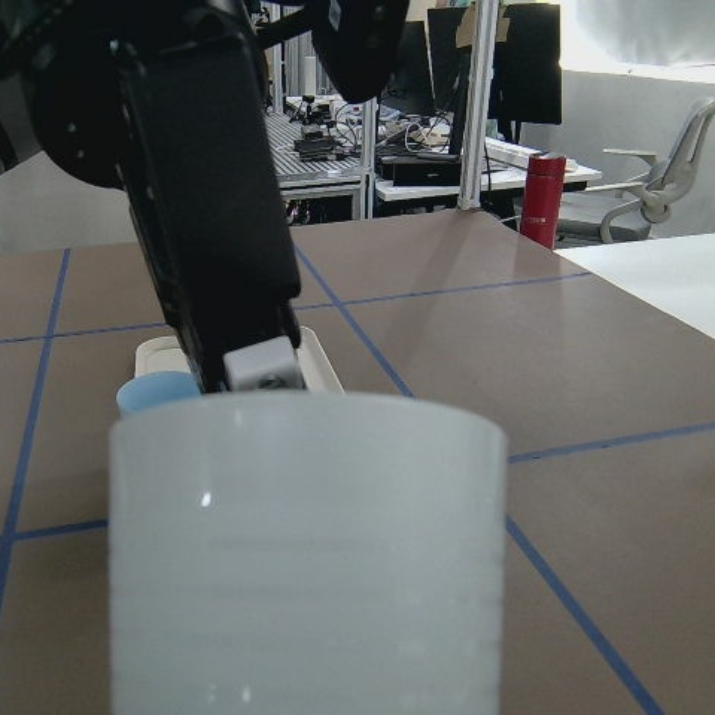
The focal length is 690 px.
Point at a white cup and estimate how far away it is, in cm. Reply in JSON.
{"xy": [306, 542], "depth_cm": 16.4}
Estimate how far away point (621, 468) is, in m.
0.61
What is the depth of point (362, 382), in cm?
77.3
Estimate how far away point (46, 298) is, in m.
1.05
